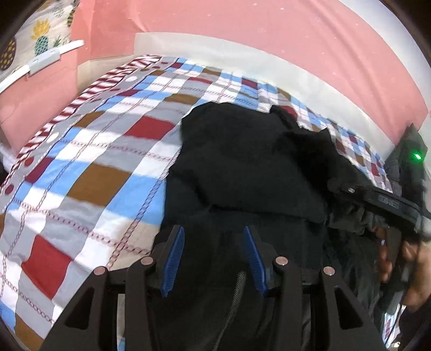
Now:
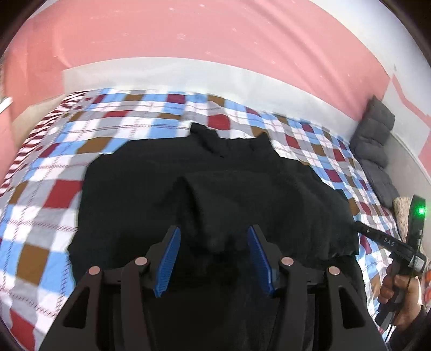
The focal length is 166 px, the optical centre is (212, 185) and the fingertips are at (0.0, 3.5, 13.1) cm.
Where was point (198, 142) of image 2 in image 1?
[281, 119]
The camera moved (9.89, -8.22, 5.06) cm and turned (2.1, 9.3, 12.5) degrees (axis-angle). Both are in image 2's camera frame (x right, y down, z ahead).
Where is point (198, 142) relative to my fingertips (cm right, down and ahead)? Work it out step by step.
Same point in image 1: (281, 119)
Lens distortion: too large to triangulate
Depth by eye ≈ 33.4 cm
Right of the camera ≈ -3.0 cm
Down from the camera ≈ -8.9 cm
From the fingertips = (right, down, depth) − fingertips = (-3.0, -8.9, 33.4) − (0.0, 3.5, 13.1) = (-3.0, -12.4, 20.3) cm
Between the fingers? no
